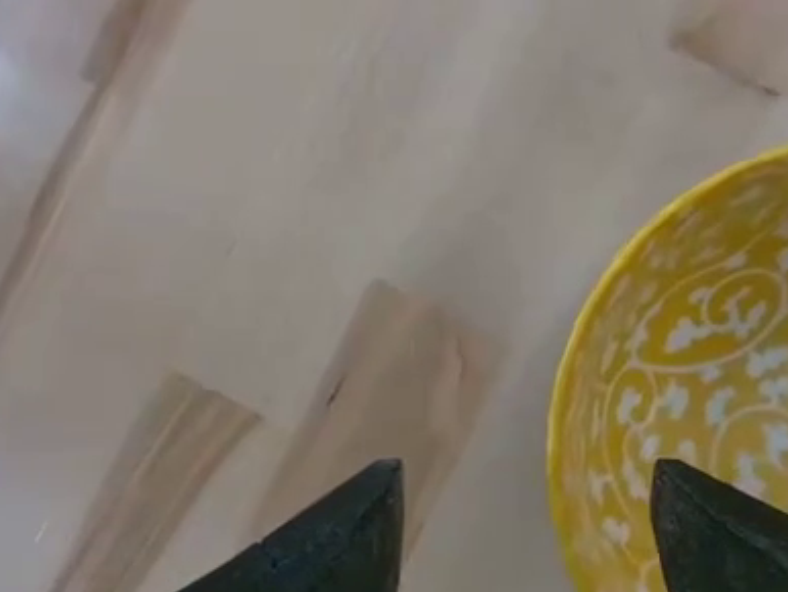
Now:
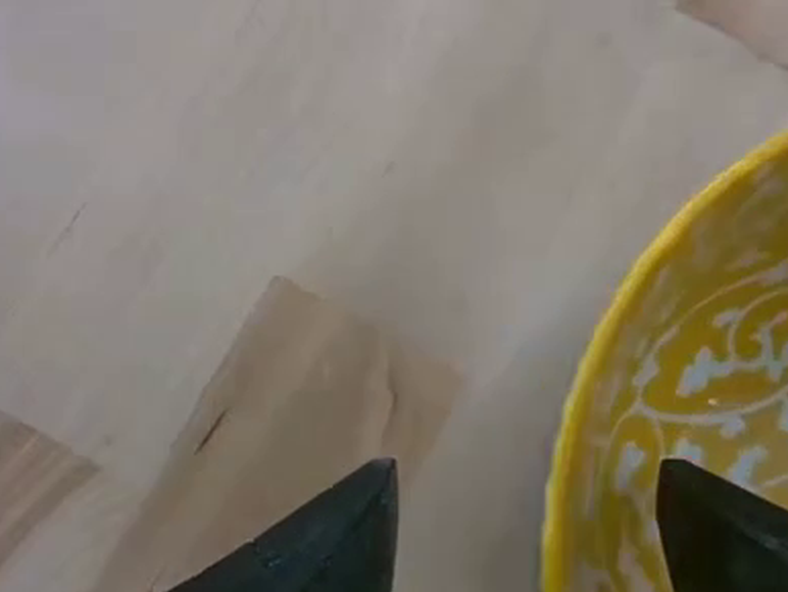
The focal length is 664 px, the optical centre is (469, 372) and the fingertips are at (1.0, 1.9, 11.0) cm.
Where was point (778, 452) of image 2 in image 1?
[746, 391]
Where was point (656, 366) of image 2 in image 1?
[645, 332]
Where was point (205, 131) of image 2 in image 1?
[319, 169]
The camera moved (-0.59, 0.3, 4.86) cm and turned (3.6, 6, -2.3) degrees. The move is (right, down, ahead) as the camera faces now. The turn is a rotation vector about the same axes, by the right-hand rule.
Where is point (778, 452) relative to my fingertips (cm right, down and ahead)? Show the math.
In image 1: (746, 391)
Lens distortion: small
Without the rotation = (746, 391) rotated by (-3.6, -6, 2.3) degrees = (667, 441)
Disparity in x = 667 - 778 = -111 px
Pixels from centre = 667 - 469 = 198 px
Depth = (focal length × move right - pixels from centre × move ahead) / disparity = (664 × (-0.59) - 198 × 4.86) / (-111) = (-391.76 - 962.28) / (-111) = -1354.04 / (-111) = 12.2 cm
Right of the camera = (x - centre x) × depth / focal length = (778 - 469) × 12.2 / 664 = 5.7 cm
Down from the camera = (y - centre y) × depth / focal length = (452 - 372) × 12.2 / 664 = 1.5 cm
From the fingertips = (right, down, depth) - fingertips = (5.7, 1.5, 12.2) - (1.0, 1.9, 11.0) = (4.7, -0.4, 1.2) cm
Between the fingers? maybe
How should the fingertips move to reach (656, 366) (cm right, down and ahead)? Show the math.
In image 1: (645, 332)
Lens distortion: small
Without the rotation = (645, 332) rotated by (-3.6, -6, 2.3) degrees = (573, 380)
Disparity in x = 573 - 656 = -83 px
Pixels from centre = 573 - 469 = 104 px
Depth = (focal length × move right - pixels from centre × move ahead) / disparity = (664 × (-0.59) - 104 × 4.86) / (-83) = (-391.76 - 505.44) / (-83) = -897.2 / (-83) = 10.8 cm
Right of the camera = (x - centre x) × depth / focal length = (656 - 469) × 10.8 / 664 = 3.0 cm
Down from the camera = (y - centre y) × depth / focal length = (366 - 372) × 10.8 / 664 = -0.1 cm
From the fingertips = (right, down, depth) - fingertips = (3.0, -0.1, 10.8) - (1.0, 1.9, 11.0) = (2.0, -2.0, -0.2) cm
Between the fingers? no
